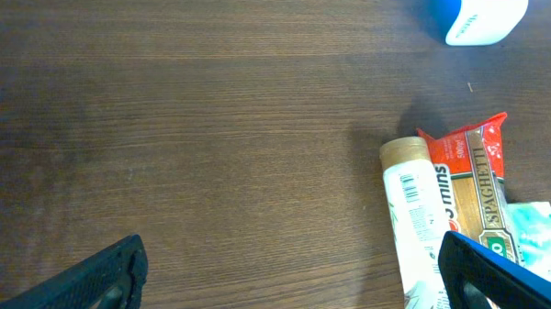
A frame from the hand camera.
After going 200 mm forward, am I still short of the small teal packet? (yes/no) No
After going 300 mm forward, am I still short of the red-orange pack? (yes/no) No
in my own camera frame should I move up or down so I'm pointing straight at the small teal packet
Reply in plain English. Shift down.
Is the red-orange pack to your left, gripper-wise? (yes/no) No
How far is the small teal packet laterally from where the fingertips are? Reply in plain English. Something like 239 mm right.
